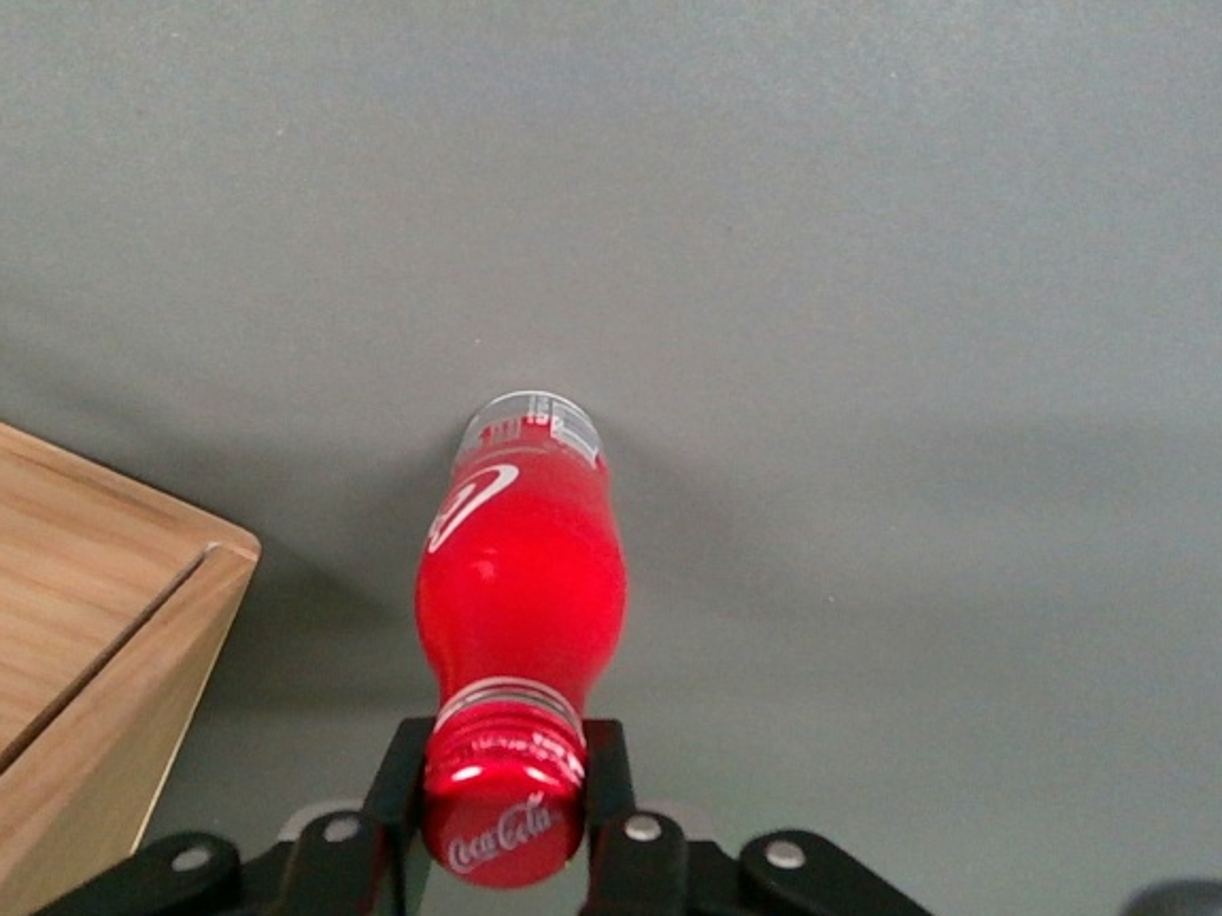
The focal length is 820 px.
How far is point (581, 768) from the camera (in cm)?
13.6
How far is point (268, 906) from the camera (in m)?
0.09
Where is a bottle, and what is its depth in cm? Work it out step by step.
Position in the image: (521, 589)
Edges: (418, 623), (611, 655)
Size in the image = sqrt((611 - 418)^2 + (655 - 623)^2) = 196 px
Real size: about 4.4 cm
Depth = focal length * real size / size in the image = 820 * 4.4 / 196 = 18.4 cm
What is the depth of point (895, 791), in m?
0.36
